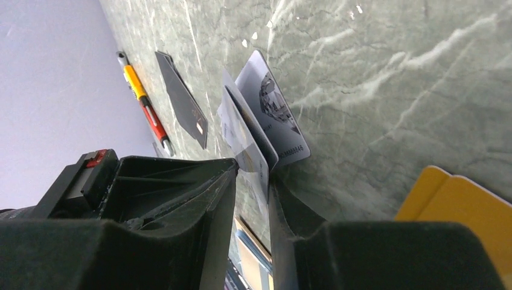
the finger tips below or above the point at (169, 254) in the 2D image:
Above.
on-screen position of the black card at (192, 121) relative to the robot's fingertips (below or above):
Above.
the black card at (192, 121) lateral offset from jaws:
Left by 62 mm.
